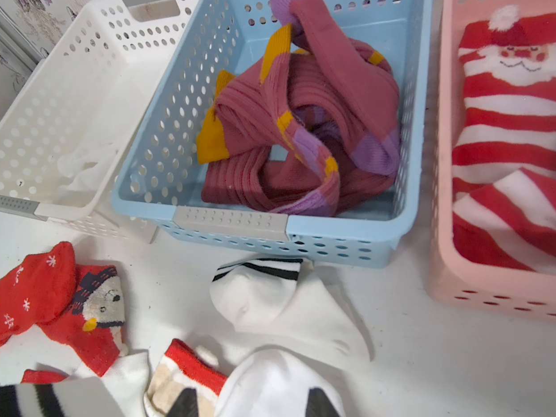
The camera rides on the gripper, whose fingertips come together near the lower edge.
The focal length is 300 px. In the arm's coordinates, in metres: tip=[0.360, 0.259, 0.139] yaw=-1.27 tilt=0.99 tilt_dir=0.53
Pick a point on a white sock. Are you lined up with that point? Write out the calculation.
White sock: pixel (289, 307)
Where the gripper would land if lowered vertically: (310, 405)
Gap right in the image ~ -0.005 m
Gap up in the image ~ 0.057 m
Image right, in the arm's axes = (cos(yaw), sin(yaw)) = (cos(-1.27), sin(-1.27)) = (0.296, -0.955)
Image up, in the arm's axes = (-sin(yaw), cos(yaw)) = (0.955, 0.296)
Move = gap right * image right + gap up * image up = -0.005 * (0.296, -0.955) + 0.057 * (0.955, 0.296) = (0.053, 0.022) m
Goal = tip + move = (0.360, 0.259) + (0.053, 0.022) = (0.413, 0.281) m
Length of the move = sqrt(0.053**2 + 0.022**2) = 0.057 m
Lined up (within 0.02 m)? 0.057 >= 0.02, so no
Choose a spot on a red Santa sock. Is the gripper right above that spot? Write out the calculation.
Red Santa sock: pixel (521, 62)
Where the gripper would land if lowered vertically: (310, 405)
Gap right in the image ~ 0.189 m
Gap up in the image ~ 0.226 m
Image right, in the arm's axes = (cos(yaw), sin(yaw)) = (cos(-1.27), sin(-1.27)) = (0.296, -0.955)
Image up, in the arm's axes = (-sin(yaw), cos(yaw)) = (0.955, 0.296)
Move = gap right * image right + gap up * image up = 0.189 * (0.296, -0.955) + 0.226 * (0.955, 0.296) = (0.272, -0.114) m
Goal = tip + move = (0.360, 0.259) + (0.272, -0.114) = (0.632, 0.145) m
Length of the move = sqrt(0.272**2 + (-0.114)**2) = 0.295 m
Lined up (within 0.02 m)? 0.295 >= 0.02, so no
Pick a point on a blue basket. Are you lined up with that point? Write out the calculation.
Blue basket: pixel (378, 0)
Where the gripper would land if lowered vertically: (310, 405)
Gap right in the image ~ 0.106 m
Gap up in the image ~ 0.351 m
Image right, in the arm's axes = (cos(yaw), sin(yaw)) = (cos(-1.27), sin(-1.27)) = (0.296, -0.955)
Image up, in the arm's axes = (-sin(yaw), cos(yaw)) = (0.955, 0.296)
Move = gap right * image right + gap up * image up = 0.106 * (0.296, -0.955) + 0.351 * (0.955, 0.296) = (0.367, 0.003) m
Goal = tip + move = (0.360, 0.259) + (0.367, 0.003) = (0.727, 0.262) m
Length of the move = sqrt(0.367**2 + 0.003**2) = 0.367 m
Lined up (within 0.02 m)? 0.367 >= 0.02, so no
